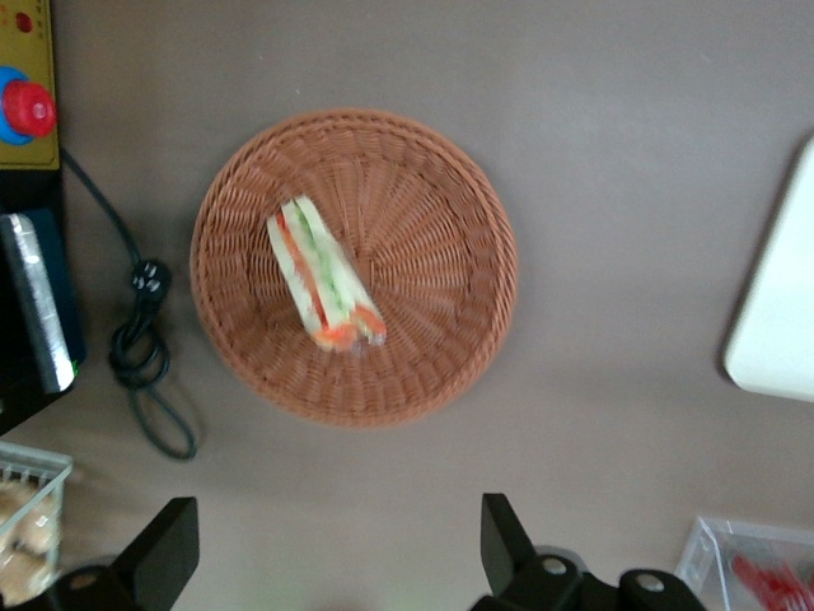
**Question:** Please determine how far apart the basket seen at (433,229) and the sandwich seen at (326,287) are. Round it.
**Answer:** Looks like 14 cm.

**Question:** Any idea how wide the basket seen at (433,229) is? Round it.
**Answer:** Just about 30 cm.

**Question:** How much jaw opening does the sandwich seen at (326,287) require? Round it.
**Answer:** The sandwich seen at (326,287): about 6 cm.

